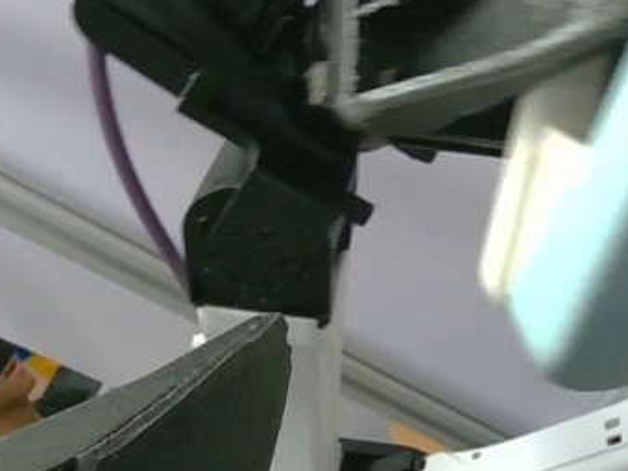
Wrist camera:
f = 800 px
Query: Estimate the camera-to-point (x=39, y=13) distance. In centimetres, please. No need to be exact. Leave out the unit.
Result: 61
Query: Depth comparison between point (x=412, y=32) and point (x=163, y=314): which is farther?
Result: point (x=163, y=314)
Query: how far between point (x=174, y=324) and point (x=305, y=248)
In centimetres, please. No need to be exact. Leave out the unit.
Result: 59
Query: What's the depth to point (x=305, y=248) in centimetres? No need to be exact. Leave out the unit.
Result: 32
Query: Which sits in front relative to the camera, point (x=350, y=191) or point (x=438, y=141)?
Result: point (x=438, y=141)
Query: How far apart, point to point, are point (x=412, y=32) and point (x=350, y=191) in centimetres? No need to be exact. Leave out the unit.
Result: 14
